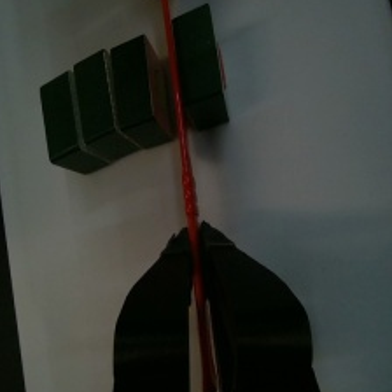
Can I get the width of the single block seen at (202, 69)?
2.1 centimeters.
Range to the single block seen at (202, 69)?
13.7 centimeters.
